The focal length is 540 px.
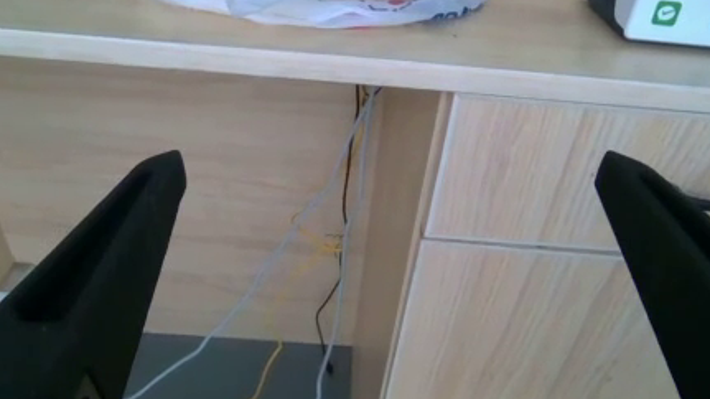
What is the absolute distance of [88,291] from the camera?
0.085 meters

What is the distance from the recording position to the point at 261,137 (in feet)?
3.165

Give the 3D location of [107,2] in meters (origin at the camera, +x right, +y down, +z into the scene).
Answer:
(-0.184, -0.147, 0.405)

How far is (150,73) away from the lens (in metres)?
0.900

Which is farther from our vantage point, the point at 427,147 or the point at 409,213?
the point at 409,213

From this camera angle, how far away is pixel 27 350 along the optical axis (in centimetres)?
7.4

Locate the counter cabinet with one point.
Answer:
[554, 215]

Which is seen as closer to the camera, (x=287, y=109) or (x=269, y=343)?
(x=287, y=109)

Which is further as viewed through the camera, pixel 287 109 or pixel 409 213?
pixel 287 109

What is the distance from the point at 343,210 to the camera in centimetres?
103.7

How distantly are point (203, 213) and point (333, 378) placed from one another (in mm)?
479

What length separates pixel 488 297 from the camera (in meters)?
0.502

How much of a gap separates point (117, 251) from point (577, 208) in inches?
15.96

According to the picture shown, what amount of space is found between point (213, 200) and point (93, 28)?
716 mm

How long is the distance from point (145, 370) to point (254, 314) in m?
0.270

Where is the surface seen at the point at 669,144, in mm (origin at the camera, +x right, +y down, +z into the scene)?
(231, -40, 394)

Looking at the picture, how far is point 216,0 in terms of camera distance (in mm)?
372

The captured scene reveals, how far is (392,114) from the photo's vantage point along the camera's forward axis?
69.6 cm
